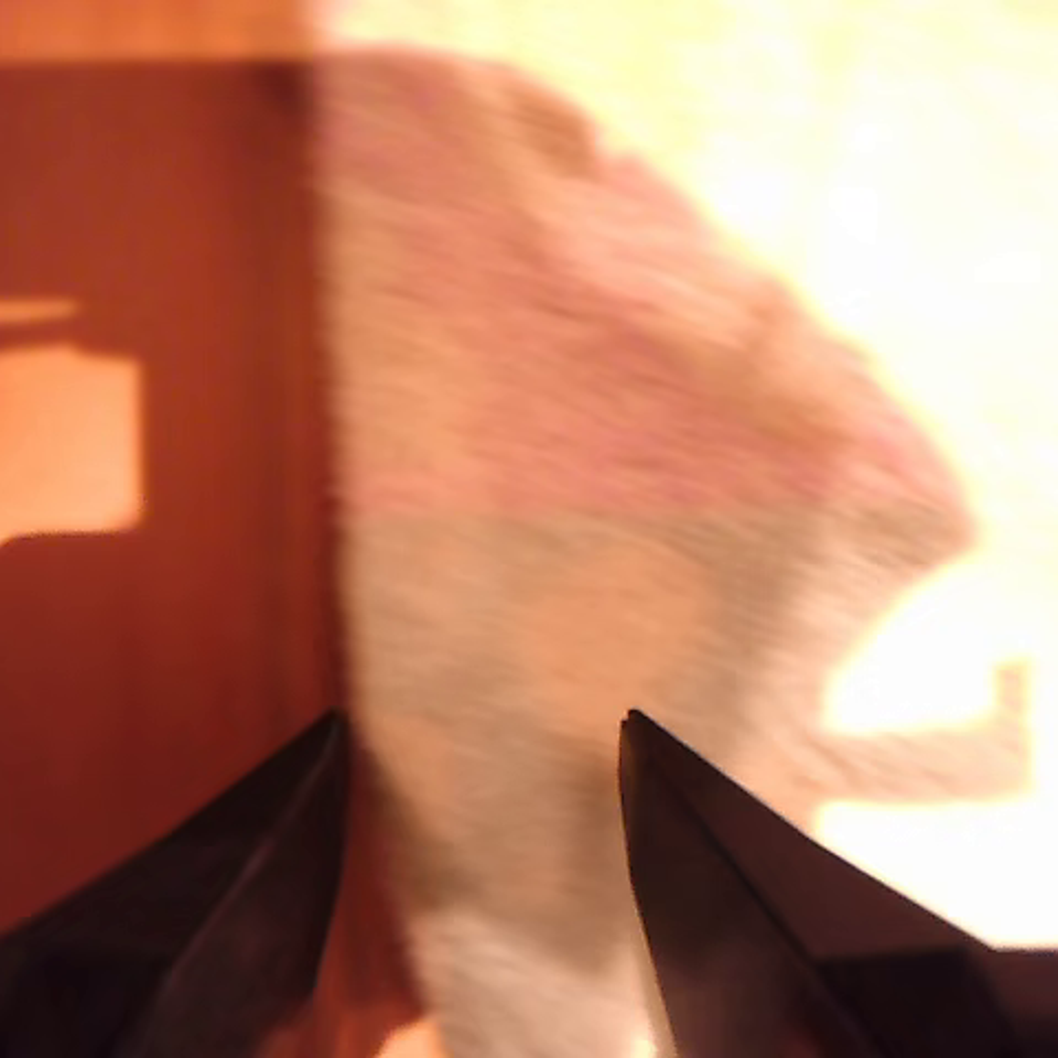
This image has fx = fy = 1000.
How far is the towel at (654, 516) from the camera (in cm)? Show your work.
Real size ≈ 8.9 cm
Edge pixels: (342, 587), (937, 452)
Size in the image = sqrt((937 - 342)^2 + (587 - 452)^2) = 610 px
Distance from the camera = focal length * real size / size in the image = 1000 * 8.9 / 610 = 14.6 cm
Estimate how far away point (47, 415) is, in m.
0.138
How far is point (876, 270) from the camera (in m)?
0.145
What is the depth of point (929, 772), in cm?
15.0
